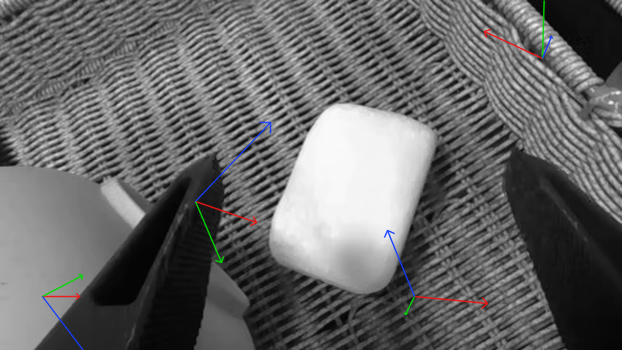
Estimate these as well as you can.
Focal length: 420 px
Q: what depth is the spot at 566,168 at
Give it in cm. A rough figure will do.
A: 18
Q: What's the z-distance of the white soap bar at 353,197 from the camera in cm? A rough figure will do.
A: 18
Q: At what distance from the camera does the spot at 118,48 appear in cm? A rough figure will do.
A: 27
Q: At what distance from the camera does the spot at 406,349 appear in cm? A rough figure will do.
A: 19
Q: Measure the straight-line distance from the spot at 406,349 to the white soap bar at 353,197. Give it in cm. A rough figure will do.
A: 7
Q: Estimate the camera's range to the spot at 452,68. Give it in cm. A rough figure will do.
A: 23
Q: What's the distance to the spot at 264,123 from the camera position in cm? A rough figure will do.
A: 24
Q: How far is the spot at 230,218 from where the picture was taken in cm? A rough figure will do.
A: 23
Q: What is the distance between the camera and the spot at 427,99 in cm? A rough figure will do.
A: 23
